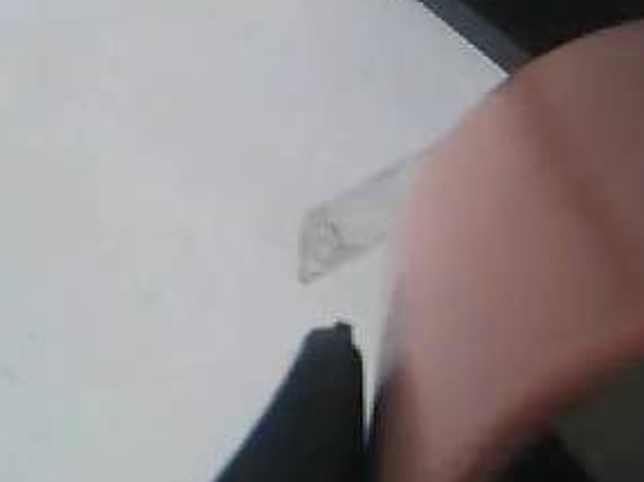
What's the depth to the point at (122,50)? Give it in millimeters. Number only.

367

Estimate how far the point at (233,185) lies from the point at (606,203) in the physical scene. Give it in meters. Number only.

0.245

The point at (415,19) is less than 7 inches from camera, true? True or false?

false

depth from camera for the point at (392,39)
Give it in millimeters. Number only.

339

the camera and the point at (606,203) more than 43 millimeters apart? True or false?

true

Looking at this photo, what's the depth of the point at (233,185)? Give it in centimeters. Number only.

33.0

